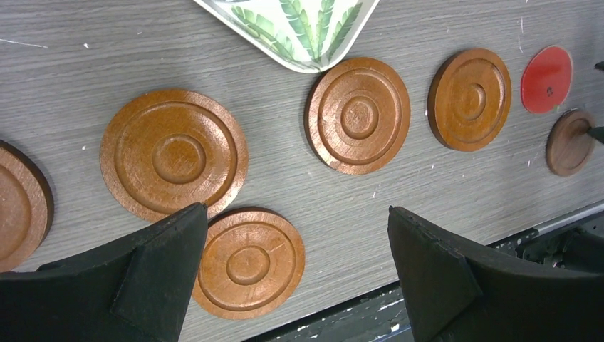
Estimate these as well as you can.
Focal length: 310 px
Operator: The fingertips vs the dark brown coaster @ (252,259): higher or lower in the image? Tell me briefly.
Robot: In the image, the fingertips appear higher than the dark brown coaster @ (252,259).
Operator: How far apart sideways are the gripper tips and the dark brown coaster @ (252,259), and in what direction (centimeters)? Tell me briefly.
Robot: 4.4 centimeters to the left.
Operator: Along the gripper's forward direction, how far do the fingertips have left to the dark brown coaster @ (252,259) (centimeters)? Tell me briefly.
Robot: 4.0 centimeters ahead.
